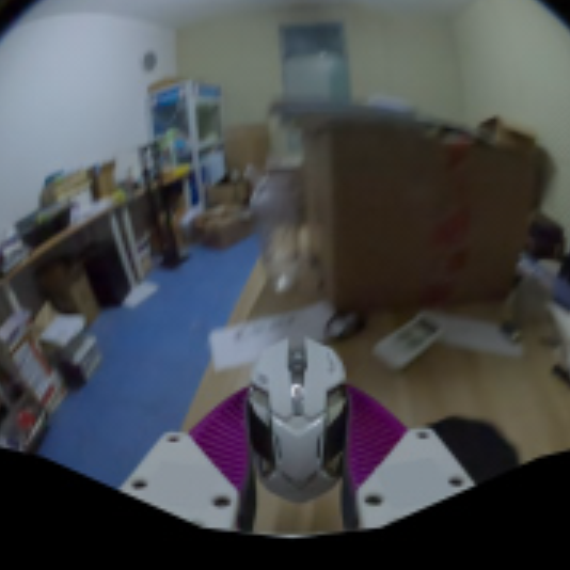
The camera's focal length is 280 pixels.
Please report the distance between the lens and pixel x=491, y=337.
The z-distance from the camera to pixel x=491, y=337 is 15.1 in.
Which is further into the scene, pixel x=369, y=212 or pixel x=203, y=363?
Comparing pixel x=369, y=212 with pixel x=203, y=363, the object at greater depth is pixel x=203, y=363.
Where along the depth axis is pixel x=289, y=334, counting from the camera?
Seen from the camera, pixel x=289, y=334 lies at a depth of 18.0 in.
